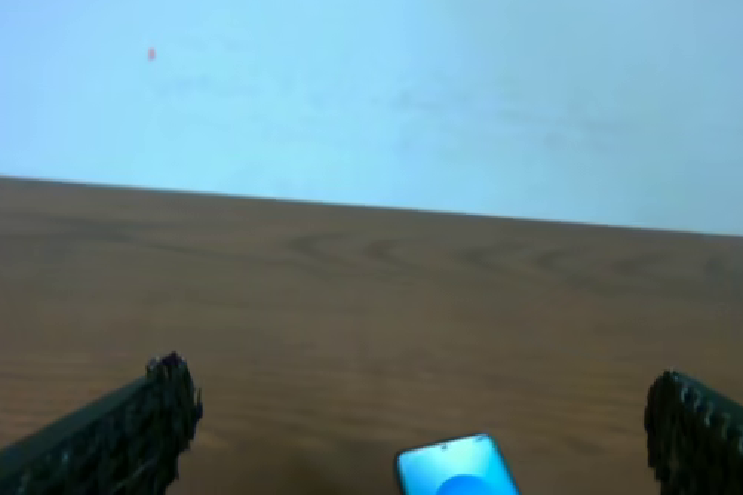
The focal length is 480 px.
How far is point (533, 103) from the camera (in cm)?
59.3
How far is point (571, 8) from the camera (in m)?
0.542
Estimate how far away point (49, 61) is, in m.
0.529
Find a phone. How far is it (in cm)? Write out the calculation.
Position in the image: (450, 467)
Edges: (396, 464), (504, 464)
Size in the image = 504 - 396 = 108 px
Actual size: about 7.7 cm
Depth = focal length * actual size / size in the image = 480 * 7.7 / 108 = 34.2 cm
